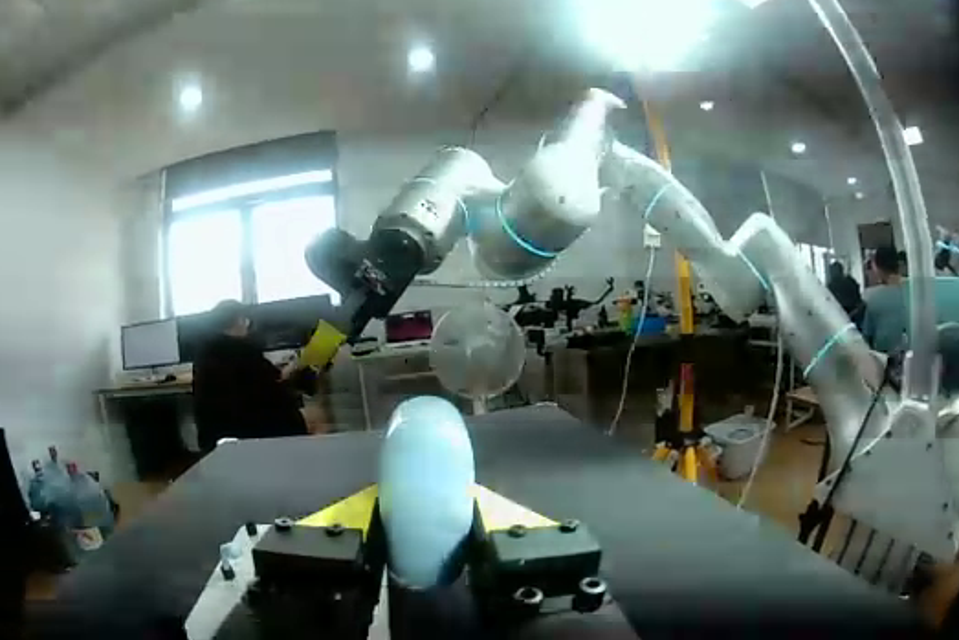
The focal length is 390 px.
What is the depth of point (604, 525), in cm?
30.2
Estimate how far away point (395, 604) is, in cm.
23.9
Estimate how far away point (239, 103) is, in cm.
205.7
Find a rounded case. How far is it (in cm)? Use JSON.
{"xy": [426, 483], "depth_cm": 9.3}
